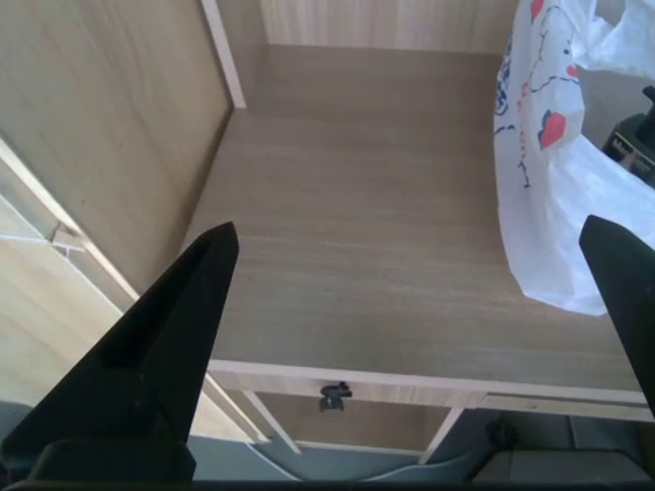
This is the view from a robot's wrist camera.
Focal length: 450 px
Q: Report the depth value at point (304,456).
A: Somewhere near 38.2 in.
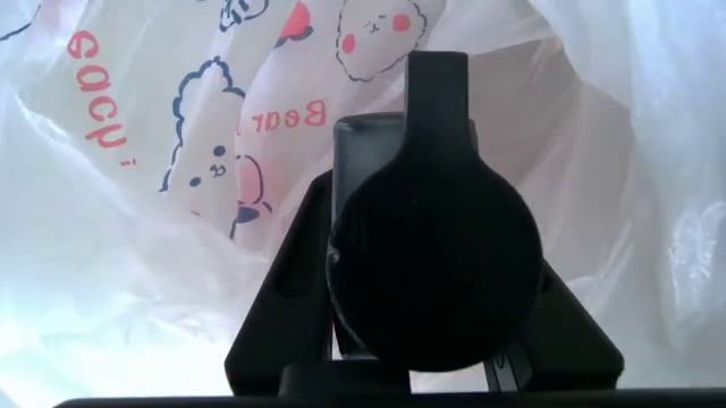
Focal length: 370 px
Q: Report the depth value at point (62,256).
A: Somewhere near 5.5 in.
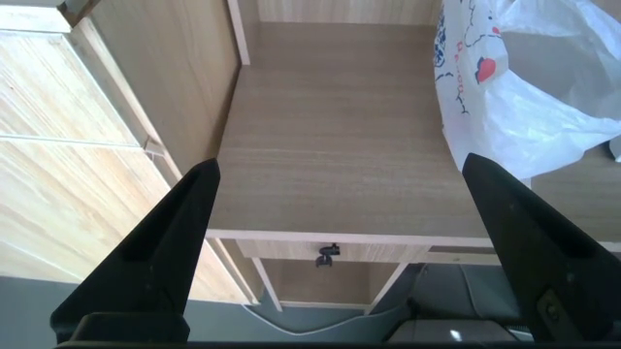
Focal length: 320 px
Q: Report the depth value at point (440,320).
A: Somewhere near 38.1 in.
